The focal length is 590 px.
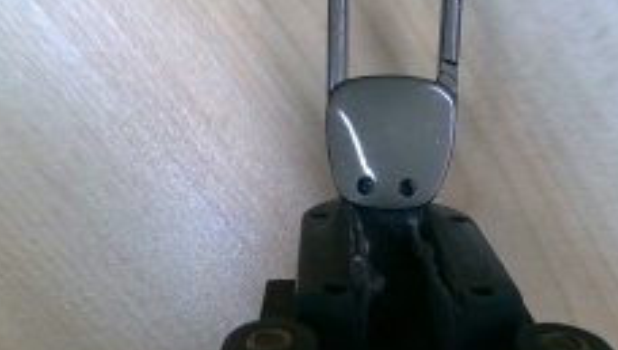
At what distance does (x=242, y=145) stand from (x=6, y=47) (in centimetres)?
5.1

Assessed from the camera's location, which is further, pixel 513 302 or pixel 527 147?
pixel 527 147

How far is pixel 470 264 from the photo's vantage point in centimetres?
8.1

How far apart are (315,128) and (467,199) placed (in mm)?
36

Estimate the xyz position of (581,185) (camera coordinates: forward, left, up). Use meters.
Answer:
(0.124, -0.059, -0.002)

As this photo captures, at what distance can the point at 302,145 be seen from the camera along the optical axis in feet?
0.412

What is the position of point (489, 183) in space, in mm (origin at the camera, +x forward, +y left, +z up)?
(125, -39, -2)

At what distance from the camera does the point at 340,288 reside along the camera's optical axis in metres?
0.076

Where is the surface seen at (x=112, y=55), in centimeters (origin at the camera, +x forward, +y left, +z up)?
(12.4, 4.0, 2.4)

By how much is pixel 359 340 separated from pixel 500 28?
7.4 centimetres

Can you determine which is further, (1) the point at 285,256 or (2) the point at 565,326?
(1) the point at 285,256

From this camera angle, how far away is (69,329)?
0.135 metres

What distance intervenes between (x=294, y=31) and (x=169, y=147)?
36mm

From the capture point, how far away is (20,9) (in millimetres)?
124

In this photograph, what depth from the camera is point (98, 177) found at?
0.129 meters

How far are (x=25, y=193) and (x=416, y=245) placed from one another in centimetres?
8.9

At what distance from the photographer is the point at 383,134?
0.275 feet

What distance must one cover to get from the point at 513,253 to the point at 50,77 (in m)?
0.105

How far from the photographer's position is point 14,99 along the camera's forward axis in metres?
0.127

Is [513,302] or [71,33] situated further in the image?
[71,33]

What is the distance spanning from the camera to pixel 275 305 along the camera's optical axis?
88 millimetres
